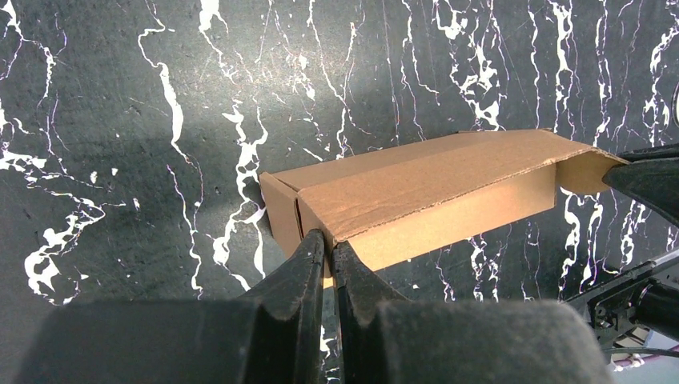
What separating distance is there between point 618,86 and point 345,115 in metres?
0.327

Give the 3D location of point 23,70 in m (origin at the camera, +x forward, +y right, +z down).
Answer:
(0.189, -0.171, -0.069)

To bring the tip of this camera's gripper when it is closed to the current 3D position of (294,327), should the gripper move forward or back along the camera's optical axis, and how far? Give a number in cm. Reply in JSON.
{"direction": "back", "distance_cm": 9.8}

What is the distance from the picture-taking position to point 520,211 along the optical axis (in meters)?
0.220

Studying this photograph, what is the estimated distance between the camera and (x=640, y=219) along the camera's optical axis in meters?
0.438

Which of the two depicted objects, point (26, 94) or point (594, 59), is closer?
point (26, 94)

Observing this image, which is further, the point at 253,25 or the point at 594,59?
the point at 594,59

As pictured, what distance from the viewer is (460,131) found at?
1.004ft

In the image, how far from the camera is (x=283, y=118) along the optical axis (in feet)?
0.811

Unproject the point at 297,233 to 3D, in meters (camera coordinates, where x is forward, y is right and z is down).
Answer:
(0.182, -0.019, 0.020)

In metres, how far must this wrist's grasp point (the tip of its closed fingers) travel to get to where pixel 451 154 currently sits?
0.082

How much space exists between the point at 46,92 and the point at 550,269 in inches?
18.78

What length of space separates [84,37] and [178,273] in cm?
15.6

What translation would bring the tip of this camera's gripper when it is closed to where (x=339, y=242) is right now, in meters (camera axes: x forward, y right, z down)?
(-0.026, 0.005, -0.001)

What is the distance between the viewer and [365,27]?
25.6 cm

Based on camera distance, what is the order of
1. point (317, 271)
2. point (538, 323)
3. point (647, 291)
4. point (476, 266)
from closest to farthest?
point (538, 323) < point (317, 271) < point (476, 266) < point (647, 291)

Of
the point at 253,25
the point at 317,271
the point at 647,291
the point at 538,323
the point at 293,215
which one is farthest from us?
the point at 647,291

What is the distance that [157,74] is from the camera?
0.699 ft

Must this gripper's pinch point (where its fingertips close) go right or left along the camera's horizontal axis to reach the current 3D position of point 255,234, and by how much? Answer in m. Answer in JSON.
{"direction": "left", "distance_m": 0.055}

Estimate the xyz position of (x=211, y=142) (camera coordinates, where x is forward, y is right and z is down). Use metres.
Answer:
(0.233, -0.082, -0.036)

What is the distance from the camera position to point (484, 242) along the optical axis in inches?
13.56

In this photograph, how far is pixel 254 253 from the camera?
0.258 metres

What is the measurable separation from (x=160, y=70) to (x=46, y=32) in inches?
2.31

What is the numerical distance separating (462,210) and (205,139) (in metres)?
0.170

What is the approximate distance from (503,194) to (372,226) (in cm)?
12.0

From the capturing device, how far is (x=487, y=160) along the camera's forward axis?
17.1 centimetres

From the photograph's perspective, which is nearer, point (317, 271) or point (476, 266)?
point (317, 271)
